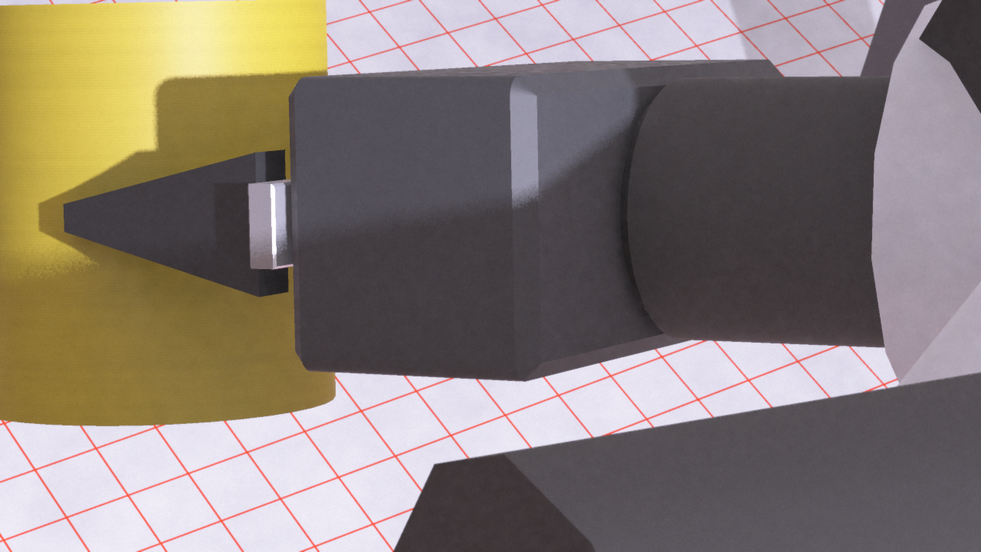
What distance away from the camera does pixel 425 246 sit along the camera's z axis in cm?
56.0

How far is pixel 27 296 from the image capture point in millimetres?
620

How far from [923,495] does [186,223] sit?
28.3 centimetres

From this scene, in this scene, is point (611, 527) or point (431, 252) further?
point (431, 252)

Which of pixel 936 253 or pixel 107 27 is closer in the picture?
pixel 936 253

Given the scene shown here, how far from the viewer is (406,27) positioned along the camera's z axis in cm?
238.9

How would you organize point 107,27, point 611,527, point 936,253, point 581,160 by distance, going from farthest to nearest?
point 107,27, point 581,160, point 936,253, point 611,527

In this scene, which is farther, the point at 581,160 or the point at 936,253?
the point at 581,160

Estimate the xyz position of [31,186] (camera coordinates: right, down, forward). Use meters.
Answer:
(-0.093, -0.018, 0.617)

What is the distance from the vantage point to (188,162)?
613mm

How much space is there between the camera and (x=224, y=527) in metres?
1.999

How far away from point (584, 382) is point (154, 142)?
60.79 inches

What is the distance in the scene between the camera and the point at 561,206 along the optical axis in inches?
22.02

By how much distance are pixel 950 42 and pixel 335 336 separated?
12.7 cm

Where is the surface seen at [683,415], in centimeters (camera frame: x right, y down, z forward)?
(13.6, 9.8, 213.9)

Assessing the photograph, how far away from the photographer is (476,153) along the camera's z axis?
1.814ft

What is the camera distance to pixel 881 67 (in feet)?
7.002

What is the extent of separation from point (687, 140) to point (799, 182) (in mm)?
26

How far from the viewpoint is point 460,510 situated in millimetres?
353

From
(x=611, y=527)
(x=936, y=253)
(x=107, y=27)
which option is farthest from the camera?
(x=107, y=27)

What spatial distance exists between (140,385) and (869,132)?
0.523 feet

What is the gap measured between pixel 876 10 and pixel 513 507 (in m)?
2.201

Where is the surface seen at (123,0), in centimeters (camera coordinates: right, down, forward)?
(-28.5, -21.4, 235.7)
